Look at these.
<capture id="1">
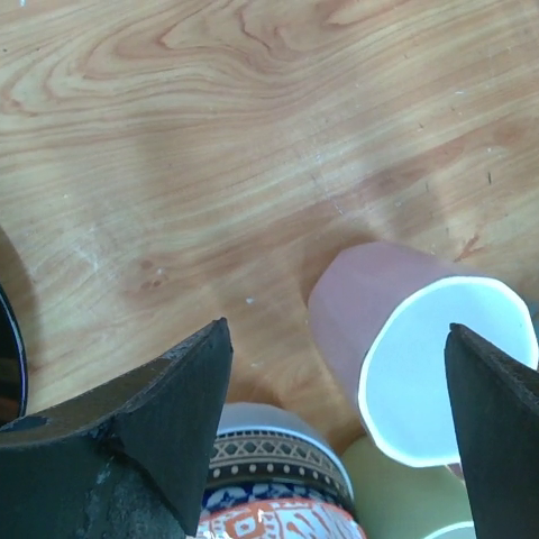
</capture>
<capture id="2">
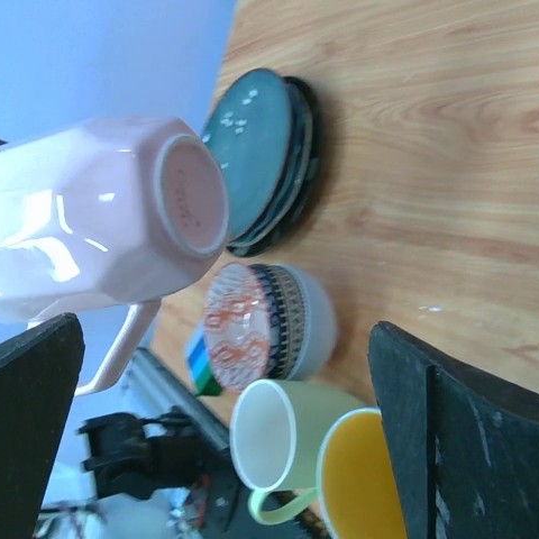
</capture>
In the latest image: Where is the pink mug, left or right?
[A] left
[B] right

A

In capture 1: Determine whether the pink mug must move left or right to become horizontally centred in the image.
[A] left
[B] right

A

